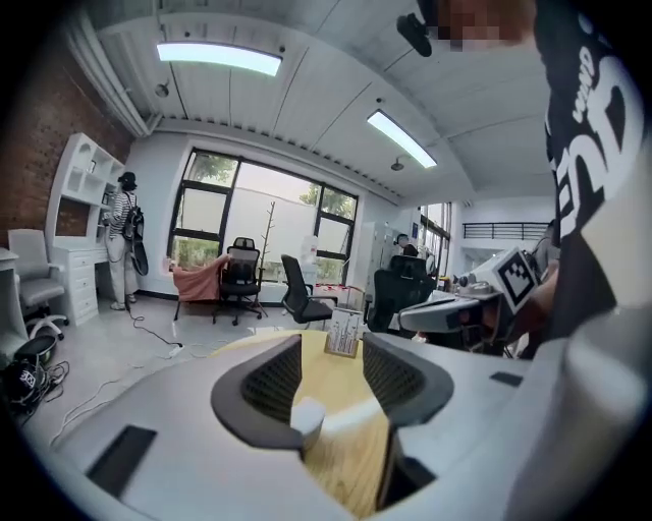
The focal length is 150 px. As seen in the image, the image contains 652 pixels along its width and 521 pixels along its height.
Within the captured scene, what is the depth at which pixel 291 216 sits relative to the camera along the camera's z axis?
2951 millimetres

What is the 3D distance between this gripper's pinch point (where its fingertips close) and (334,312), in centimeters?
38.5

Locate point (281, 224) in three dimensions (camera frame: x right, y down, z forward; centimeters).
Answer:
(-90.7, -68.6, 287.0)

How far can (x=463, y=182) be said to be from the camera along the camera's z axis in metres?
2.19

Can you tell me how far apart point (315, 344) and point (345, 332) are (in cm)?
12.0

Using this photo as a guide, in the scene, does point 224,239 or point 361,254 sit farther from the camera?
point 361,254

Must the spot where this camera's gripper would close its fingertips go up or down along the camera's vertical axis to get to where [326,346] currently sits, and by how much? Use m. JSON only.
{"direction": "down", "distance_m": 0.223}

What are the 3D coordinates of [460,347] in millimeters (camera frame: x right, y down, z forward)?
(189, 126, 161)

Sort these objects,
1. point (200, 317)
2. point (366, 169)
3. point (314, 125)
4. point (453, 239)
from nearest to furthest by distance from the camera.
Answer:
1. point (200, 317)
2. point (314, 125)
3. point (366, 169)
4. point (453, 239)

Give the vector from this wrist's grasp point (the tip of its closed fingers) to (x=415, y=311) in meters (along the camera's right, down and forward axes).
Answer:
(0.107, 0.016, 0.072)

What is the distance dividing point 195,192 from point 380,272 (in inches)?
125.53

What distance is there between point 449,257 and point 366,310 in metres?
5.66

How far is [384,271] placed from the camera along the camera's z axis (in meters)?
1.29

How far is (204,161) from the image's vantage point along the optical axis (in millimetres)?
2075

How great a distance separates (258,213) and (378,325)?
8.726 feet

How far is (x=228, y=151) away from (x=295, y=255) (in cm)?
237.7

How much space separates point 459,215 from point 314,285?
21.467 ft

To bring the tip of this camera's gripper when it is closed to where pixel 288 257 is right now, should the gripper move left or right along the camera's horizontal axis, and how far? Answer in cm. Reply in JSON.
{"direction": "left", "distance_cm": 37.3}

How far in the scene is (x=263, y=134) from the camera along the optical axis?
6.942 ft

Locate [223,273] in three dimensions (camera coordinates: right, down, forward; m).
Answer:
(-1.629, 0.212, 2.118)

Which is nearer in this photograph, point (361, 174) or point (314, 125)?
point (314, 125)

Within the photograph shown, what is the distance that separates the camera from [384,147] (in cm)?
209.6

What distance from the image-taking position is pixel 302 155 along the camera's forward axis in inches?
97.84

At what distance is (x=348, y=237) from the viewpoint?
363.0 cm

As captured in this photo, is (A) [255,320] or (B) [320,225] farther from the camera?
(B) [320,225]

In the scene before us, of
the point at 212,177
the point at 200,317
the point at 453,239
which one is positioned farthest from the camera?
the point at 453,239

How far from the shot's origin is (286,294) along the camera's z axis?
5.519 feet
